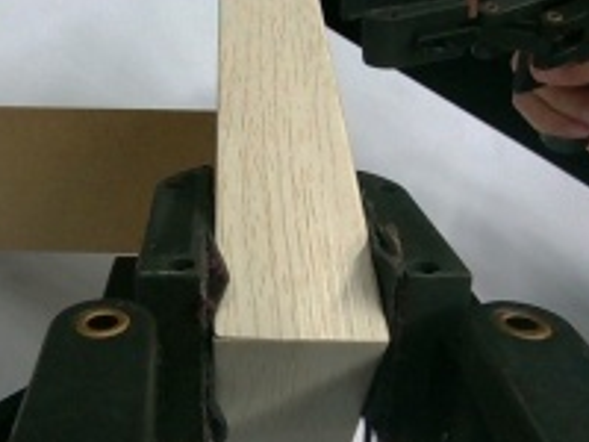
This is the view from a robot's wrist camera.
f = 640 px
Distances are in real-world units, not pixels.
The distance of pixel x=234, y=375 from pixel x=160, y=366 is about 14 millimeters.
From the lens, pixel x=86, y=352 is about 65 millimeters away.
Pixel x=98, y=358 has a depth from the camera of 64 millimeters.
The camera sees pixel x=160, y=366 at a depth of 71 millimeters.
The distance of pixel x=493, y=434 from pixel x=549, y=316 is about 18 millimeters.
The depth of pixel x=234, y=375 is 82 millimeters.
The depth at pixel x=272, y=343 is 78 millimeters.
